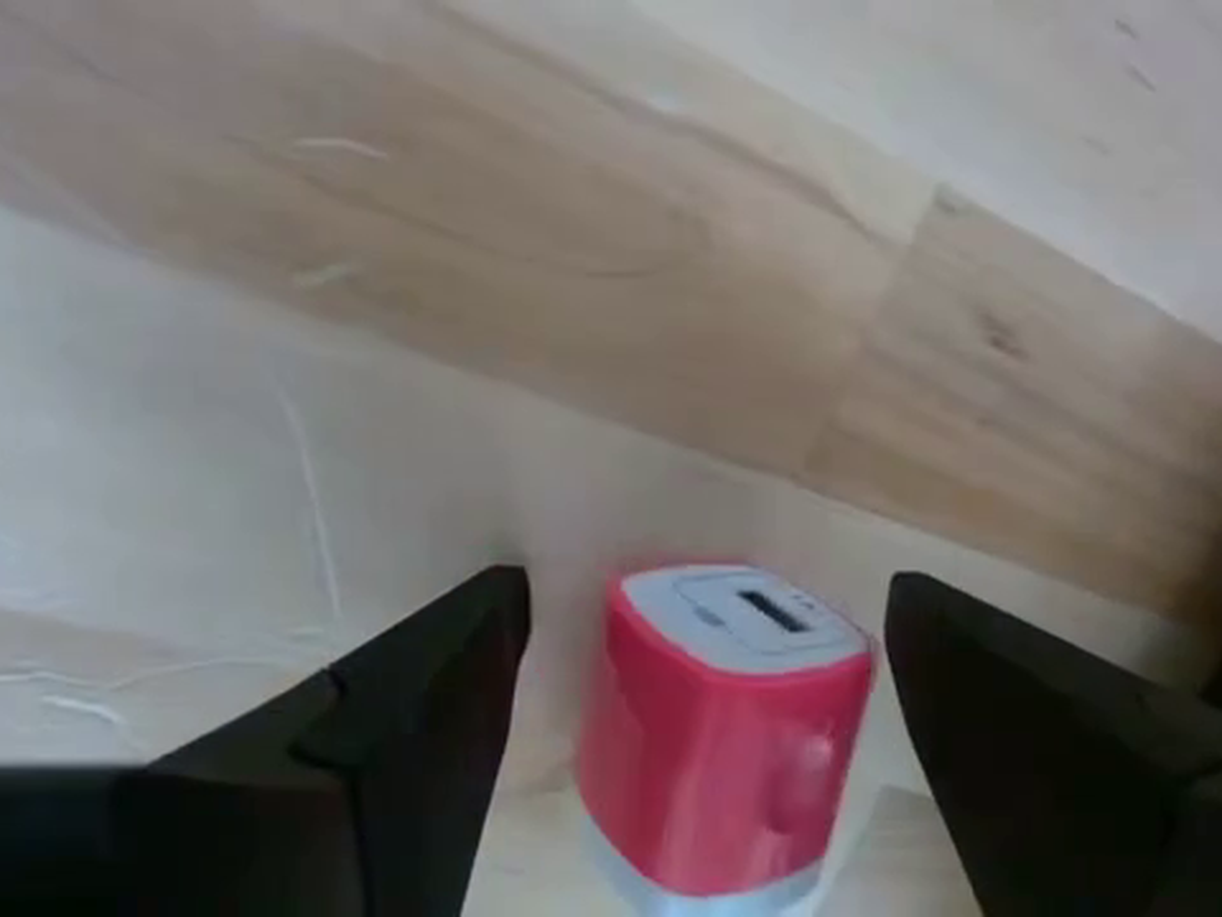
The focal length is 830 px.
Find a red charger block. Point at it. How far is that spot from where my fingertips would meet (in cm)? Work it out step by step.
Where the fingertips would meet: pixel (704, 605), depth ≈ 10.9 cm
Red charger block: pixel (737, 666), depth ≈ 8.6 cm
Forward = object depth - fingertip depth = 8.6 - 10.9 = -2.3 cm
Right of the fingertips ≈ 0.1 cm
Down from the fingertips ≈ 0.3 cm
Straight-line distance = √(forward² + right² + down²) = √((-2.3)² + 0.1² + 0.3²) = 2.3 cm
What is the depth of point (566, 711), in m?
0.117
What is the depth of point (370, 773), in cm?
6.1
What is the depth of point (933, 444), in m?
0.117
